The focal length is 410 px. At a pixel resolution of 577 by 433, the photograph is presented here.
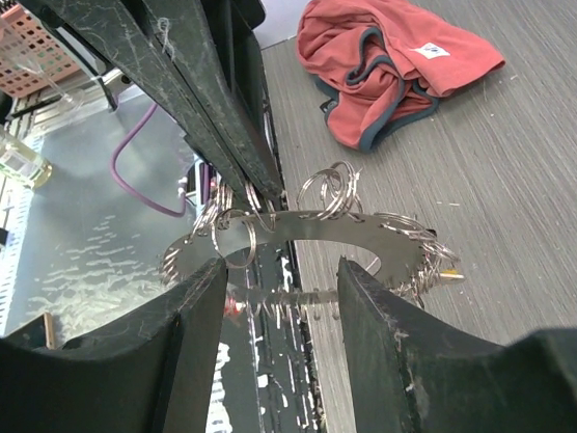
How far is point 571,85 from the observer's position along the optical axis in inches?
19.78

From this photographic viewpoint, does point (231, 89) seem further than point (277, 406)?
No

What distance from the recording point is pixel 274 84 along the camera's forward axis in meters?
0.675

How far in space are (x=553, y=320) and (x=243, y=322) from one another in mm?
331

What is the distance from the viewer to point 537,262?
0.424 meters

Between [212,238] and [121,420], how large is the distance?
0.097 m

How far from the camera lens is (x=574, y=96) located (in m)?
0.495

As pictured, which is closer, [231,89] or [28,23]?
[231,89]

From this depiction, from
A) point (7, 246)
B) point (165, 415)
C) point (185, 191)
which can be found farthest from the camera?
point (7, 246)

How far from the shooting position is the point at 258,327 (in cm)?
48.8

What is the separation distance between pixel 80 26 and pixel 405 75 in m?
0.463

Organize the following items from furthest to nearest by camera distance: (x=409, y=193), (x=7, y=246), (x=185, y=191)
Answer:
(x=7, y=246), (x=185, y=191), (x=409, y=193)

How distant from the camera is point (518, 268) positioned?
42.7cm

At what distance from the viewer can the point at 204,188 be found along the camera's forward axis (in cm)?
61.7

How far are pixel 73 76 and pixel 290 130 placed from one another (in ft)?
1.708

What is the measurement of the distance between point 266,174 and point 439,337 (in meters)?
0.087

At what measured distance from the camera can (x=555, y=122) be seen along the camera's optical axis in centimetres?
48.7

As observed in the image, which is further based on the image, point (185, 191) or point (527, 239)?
point (185, 191)

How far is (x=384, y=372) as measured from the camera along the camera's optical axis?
0.079 meters

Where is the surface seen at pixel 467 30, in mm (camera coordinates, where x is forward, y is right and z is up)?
(596, 263, 273)

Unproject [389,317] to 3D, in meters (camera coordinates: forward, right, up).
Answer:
(0.089, 0.022, -0.022)

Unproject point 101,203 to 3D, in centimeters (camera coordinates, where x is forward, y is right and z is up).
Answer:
(67.3, -31.1, 2.2)

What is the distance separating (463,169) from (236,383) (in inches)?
14.63
